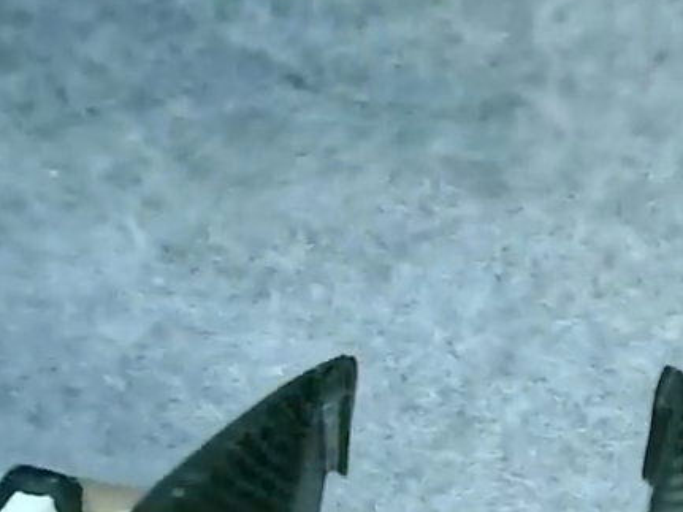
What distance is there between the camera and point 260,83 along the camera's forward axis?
0.16m

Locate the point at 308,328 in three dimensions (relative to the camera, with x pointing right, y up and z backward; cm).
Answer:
(-0.8, -1.8, -18.1)

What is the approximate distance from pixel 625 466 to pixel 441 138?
0.10 meters

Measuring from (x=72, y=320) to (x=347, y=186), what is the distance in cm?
7.5

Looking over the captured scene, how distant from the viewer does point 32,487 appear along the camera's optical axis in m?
0.20

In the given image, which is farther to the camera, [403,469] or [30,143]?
[403,469]

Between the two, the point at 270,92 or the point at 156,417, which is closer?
the point at 270,92

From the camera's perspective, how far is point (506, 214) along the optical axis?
168 millimetres

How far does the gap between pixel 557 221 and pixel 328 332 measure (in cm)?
6.3

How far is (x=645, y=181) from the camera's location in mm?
163

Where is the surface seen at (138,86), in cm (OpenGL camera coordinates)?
(-4.4, 3.7, -16.2)

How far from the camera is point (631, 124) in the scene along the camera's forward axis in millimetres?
158

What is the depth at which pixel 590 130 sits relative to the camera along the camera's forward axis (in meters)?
0.16

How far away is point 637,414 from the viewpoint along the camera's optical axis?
0.606ft

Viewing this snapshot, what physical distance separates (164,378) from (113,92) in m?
0.07

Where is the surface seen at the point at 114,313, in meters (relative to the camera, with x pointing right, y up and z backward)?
(-0.054, -0.014, -0.181)

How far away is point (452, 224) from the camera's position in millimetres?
169

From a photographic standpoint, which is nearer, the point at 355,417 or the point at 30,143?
the point at 30,143

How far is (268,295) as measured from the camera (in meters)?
0.18

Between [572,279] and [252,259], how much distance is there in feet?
0.26
